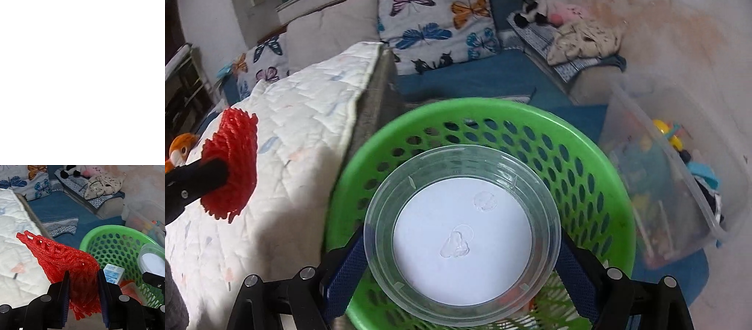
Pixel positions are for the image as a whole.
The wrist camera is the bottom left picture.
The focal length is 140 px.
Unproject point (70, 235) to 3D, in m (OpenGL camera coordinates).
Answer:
(-0.067, 0.068, -0.784)

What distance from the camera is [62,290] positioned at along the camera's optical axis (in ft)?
0.280

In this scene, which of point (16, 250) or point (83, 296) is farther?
point (16, 250)

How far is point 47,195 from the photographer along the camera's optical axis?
112.5 centimetres

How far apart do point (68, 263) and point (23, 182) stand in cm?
104.6

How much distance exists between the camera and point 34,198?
103.9cm

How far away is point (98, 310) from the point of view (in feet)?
0.380

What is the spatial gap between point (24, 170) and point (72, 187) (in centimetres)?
43.4

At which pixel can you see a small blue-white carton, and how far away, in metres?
(113,271), 0.417 metres

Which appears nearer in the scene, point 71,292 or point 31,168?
point 71,292

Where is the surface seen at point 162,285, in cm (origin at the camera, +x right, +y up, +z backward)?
(10.8, -5.3, -16.0)

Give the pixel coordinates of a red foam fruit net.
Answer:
(61, 256)

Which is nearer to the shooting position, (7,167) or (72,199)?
(7,167)

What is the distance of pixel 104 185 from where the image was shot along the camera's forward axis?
87.1cm

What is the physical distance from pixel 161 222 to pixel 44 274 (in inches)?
33.30

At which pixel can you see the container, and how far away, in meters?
(154, 264), 0.231 meters

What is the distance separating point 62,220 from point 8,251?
65.9 cm

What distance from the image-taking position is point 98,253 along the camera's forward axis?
40.1cm

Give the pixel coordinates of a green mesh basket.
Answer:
(110, 231)

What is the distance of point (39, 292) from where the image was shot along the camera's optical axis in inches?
8.05

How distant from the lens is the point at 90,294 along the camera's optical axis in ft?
0.363
